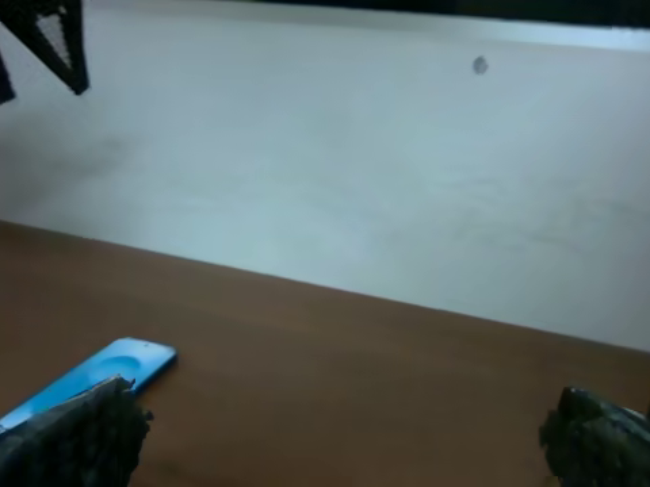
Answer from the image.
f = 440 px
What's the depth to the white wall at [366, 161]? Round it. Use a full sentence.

From the viewpoint of this photo, the white wall at [366, 161] is 61 centimetres away.

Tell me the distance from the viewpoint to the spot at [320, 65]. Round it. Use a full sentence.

The spot at [320, 65] lies at roughly 59 centimetres from the camera.

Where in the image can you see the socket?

I can't spot any socket.

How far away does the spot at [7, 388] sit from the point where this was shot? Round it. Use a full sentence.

Along the camera's viewing axis, the spot at [7, 388] is 41 centimetres out.

